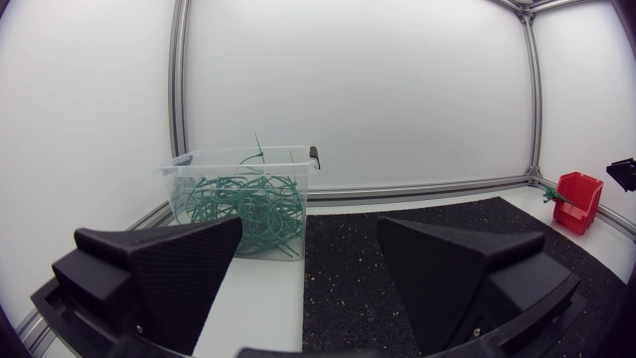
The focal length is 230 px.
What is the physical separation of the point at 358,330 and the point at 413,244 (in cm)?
20.5

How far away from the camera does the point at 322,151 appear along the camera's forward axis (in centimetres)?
62.2

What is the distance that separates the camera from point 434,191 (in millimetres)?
602

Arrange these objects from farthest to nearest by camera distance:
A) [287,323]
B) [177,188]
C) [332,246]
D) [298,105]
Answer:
[298,105] > [332,246] > [177,188] > [287,323]

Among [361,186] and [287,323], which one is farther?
[361,186]

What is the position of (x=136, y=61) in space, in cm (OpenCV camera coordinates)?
(-40.7, -23.9, 37.8)

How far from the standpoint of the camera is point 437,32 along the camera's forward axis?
0.536m

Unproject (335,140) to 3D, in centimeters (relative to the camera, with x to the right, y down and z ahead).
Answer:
(7.4, -5.9, 61.5)

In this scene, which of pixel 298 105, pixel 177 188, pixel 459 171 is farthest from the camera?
pixel 459 171

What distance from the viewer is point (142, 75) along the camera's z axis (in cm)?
40.9

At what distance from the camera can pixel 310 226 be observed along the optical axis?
464 millimetres

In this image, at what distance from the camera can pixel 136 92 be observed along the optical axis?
15.67 inches

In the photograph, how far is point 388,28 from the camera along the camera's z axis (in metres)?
0.540

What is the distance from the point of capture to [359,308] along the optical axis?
0.234 metres

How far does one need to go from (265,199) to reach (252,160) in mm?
168

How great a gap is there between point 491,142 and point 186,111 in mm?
1026

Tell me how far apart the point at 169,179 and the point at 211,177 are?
0.294ft

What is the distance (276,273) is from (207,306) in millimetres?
286

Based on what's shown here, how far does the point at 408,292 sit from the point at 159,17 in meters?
0.724

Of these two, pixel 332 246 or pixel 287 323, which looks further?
pixel 332 246

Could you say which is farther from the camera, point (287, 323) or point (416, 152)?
point (416, 152)

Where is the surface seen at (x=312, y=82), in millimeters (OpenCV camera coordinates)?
(11, -215, 580)

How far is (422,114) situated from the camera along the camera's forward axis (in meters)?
0.596
